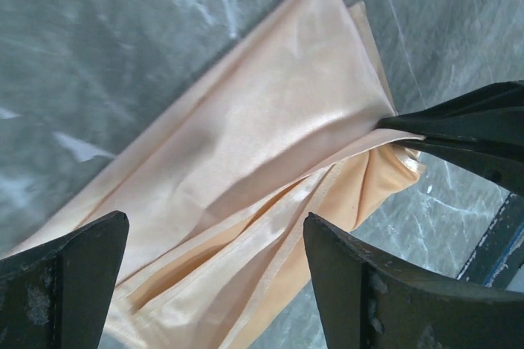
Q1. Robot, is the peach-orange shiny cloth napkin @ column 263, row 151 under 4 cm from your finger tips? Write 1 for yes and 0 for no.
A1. 0

